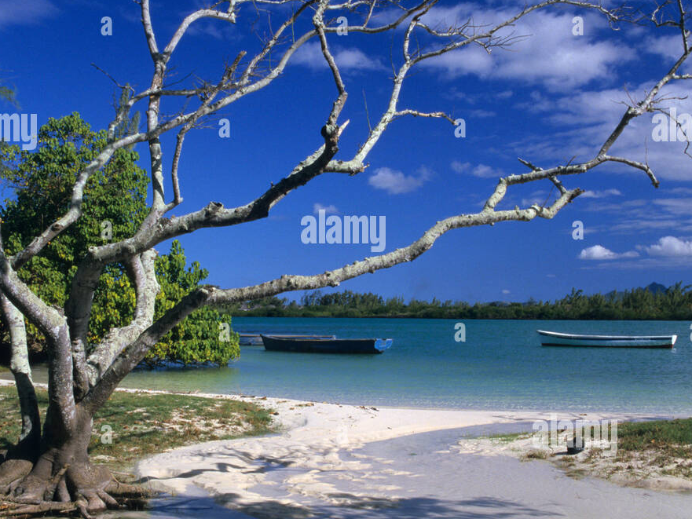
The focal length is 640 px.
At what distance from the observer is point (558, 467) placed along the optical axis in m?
9.36

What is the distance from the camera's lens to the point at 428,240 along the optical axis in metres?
7.00

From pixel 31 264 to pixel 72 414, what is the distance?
18892 millimetres

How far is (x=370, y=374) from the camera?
1157 inches

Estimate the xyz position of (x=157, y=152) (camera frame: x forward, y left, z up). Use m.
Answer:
(8.64, 2.54, 1.44)

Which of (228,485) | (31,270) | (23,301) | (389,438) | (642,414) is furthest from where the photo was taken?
(31,270)

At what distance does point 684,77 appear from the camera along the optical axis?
8.19m

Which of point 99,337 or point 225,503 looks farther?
point 99,337

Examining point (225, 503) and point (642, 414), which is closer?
point (225, 503)

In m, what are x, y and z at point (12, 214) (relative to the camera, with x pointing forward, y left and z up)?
(25.79, 13.42, 1.80)

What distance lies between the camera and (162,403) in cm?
1375

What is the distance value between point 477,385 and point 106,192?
16753mm

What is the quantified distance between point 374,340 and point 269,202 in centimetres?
3532

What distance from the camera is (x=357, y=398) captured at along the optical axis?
2058 cm

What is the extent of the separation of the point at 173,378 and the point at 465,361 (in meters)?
19.7

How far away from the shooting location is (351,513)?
731cm

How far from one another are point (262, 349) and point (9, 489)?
130ft

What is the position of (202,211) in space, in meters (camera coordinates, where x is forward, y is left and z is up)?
(6.57, 1.47, 0.49)

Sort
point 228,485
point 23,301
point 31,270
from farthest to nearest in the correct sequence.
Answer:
point 31,270 → point 228,485 → point 23,301

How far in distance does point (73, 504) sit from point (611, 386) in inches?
884

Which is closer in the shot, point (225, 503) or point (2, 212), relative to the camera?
point (225, 503)

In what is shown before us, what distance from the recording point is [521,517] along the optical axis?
707 cm

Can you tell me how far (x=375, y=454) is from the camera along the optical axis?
1111cm
